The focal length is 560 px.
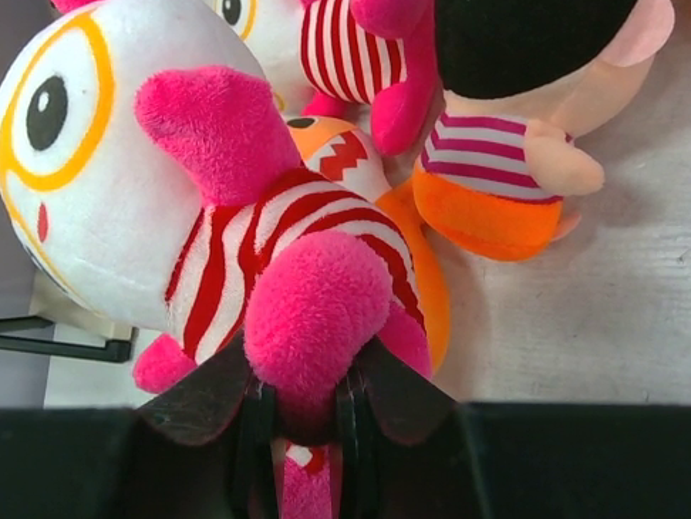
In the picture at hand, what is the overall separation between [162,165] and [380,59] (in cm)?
23.9

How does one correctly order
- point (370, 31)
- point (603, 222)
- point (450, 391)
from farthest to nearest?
point (450, 391)
point (370, 31)
point (603, 222)

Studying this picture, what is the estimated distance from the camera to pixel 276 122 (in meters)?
0.140

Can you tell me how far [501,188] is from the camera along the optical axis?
270 millimetres

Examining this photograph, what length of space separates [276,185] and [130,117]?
0.143ft

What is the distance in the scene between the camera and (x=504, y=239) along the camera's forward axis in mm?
284

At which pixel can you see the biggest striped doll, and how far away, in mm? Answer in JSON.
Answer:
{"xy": [144, 171], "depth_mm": 146}

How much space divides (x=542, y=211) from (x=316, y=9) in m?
0.196

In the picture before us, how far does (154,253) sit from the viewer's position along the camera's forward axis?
5.97 inches

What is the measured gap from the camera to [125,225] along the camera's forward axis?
0.491 feet

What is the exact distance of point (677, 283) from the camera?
0.278 metres

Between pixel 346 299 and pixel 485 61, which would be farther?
pixel 485 61

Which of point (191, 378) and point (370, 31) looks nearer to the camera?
point (191, 378)

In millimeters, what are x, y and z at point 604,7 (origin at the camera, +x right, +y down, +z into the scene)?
(101, -99, 220)

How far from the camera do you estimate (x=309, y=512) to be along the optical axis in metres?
0.149

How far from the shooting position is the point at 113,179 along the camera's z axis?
0.480ft

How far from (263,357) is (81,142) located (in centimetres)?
9.0

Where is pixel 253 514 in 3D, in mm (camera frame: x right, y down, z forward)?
(-12, 32, 72)
